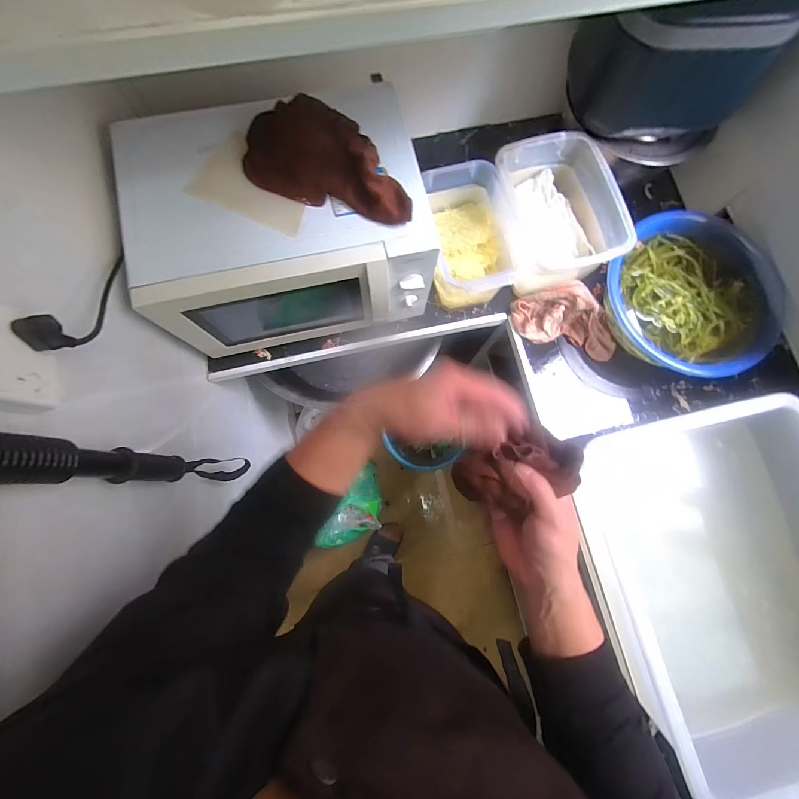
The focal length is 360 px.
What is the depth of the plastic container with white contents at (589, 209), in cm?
67.8
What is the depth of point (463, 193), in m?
0.61
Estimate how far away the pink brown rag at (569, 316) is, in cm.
71.1
